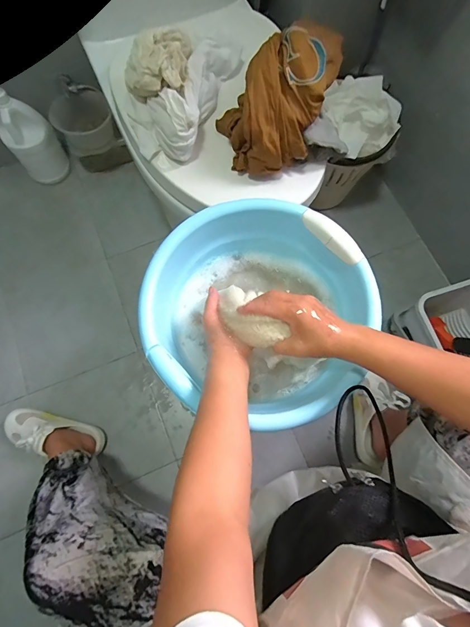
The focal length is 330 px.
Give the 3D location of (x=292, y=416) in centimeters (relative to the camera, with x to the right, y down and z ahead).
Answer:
(7.6, 13.7, 44.8)

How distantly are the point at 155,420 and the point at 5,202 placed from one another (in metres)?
0.843

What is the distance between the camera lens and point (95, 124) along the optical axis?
95.6cm

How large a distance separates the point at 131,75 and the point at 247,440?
56.6 cm

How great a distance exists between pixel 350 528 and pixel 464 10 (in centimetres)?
102.4

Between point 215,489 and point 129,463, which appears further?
point 129,463

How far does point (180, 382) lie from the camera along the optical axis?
45.6 centimetres

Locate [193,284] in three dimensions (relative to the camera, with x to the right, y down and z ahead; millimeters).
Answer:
(-74, -52, 597)

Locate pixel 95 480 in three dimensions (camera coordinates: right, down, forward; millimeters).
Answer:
(-258, 310, 621)

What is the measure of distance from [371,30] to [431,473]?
3.286ft

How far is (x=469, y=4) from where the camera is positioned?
70.8 centimetres

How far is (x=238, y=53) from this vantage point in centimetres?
60.2

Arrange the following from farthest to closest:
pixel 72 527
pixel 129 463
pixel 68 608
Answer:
pixel 129 463 → pixel 72 527 → pixel 68 608

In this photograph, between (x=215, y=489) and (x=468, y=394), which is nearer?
(x=215, y=489)

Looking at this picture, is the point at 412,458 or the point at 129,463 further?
the point at 129,463

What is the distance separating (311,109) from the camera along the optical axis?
49.7 cm

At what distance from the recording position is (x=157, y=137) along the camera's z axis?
562mm

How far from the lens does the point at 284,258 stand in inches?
24.10

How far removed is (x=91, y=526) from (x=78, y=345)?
0.603 meters

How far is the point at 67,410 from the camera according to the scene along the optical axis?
878 millimetres

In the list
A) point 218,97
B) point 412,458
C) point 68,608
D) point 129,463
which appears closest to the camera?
point 68,608

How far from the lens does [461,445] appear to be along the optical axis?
0.454 m

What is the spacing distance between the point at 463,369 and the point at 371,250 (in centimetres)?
84.4
